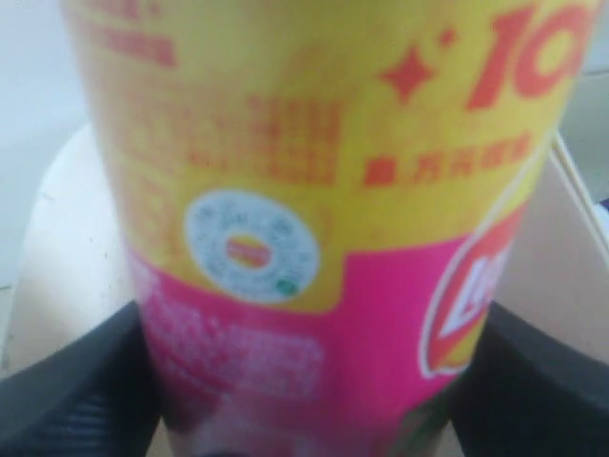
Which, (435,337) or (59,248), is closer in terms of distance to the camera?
(435,337)

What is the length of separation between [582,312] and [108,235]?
177mm

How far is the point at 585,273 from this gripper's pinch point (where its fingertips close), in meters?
0.092

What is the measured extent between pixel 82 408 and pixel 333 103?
0.053 meters

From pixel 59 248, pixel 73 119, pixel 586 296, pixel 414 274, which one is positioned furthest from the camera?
pixel 73 119

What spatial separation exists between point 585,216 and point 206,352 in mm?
129

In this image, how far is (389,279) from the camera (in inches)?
2.42

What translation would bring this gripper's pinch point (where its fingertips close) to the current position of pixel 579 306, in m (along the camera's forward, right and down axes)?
(0.032, 0.087, 0.000)

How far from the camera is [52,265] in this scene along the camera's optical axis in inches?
6.79

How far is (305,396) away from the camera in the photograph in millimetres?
70

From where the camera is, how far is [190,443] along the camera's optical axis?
0.091 meters

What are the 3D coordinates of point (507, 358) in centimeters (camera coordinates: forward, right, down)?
(7.7, 3.3, 2.5)

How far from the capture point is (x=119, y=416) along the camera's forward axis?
6.4 centimetres

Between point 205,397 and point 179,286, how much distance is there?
0.072ft

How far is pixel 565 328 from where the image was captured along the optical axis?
16.1 centimetres

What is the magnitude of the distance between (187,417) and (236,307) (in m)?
0.035

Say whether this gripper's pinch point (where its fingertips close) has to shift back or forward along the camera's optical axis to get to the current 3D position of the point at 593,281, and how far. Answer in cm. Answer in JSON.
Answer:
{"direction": "forward", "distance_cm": 2.4}

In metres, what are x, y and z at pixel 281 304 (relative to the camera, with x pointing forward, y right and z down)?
(0.062, -0.003, 0.013)

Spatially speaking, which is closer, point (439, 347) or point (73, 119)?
point (439, 347)

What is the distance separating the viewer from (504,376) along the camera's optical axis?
0.244 ft

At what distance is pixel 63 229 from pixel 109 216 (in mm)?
20

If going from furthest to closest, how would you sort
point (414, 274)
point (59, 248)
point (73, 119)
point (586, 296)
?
point (73, 119), point (59, 248), point (586, 296), point (414, 274)

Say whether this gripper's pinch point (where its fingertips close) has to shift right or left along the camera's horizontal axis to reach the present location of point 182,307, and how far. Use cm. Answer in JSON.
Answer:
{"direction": "left", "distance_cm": 2.0}

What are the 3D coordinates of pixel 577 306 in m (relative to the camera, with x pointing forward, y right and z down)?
(0.154, 0.089, 0.032)

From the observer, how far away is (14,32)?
0.620 feet

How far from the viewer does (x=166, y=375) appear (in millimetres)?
85

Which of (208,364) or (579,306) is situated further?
(579,306)
